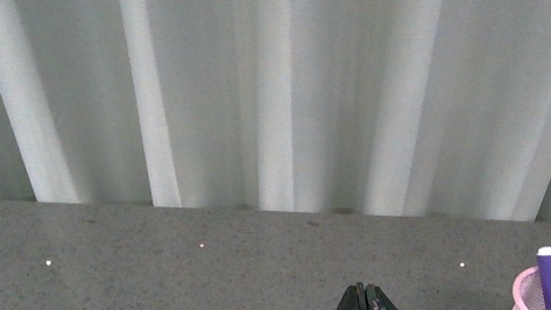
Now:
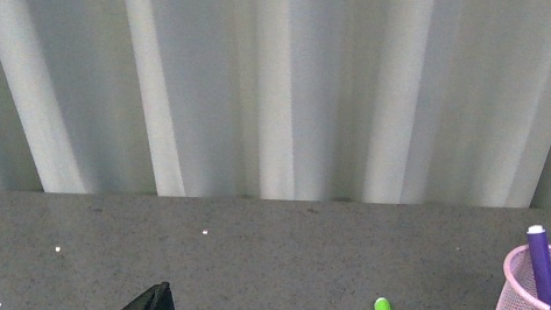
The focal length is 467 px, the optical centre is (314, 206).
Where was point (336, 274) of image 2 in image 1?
[336, 291]
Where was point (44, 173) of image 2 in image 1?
[37, 182]
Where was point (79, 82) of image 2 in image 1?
[73, 89]
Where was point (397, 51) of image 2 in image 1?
[402, 61]
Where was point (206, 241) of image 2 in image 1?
[203, 255]
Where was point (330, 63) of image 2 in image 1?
[332, 72]
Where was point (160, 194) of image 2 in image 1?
[155, 204]
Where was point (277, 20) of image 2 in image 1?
[278, 27]
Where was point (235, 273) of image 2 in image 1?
[232, 289]
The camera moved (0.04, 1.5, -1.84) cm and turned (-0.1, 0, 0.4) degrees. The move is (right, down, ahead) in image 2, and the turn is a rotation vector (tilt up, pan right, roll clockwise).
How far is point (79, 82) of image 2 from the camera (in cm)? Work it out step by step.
Match in image 1: (73, 89)
Lens distortion: small
Corrected for the turn = (73, 89) rotated by (0.1, 0, -0.4) degrees = (72, 90)
Disparity in y = 90 − 82 = 8 px, too small to triangulate
Depth ≈ 57.6 cm
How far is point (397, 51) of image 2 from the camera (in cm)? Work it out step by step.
Match in image 1: (402, 61)
Lens distortion: small
Corrected for the turn = (402, 61) rotated by (0.1, 0, -0.4) degrees = (401, 59)
Disparity in y = 59 − 51 = 8 px, too small to triangulate
Depth ≈ 53.5 cm
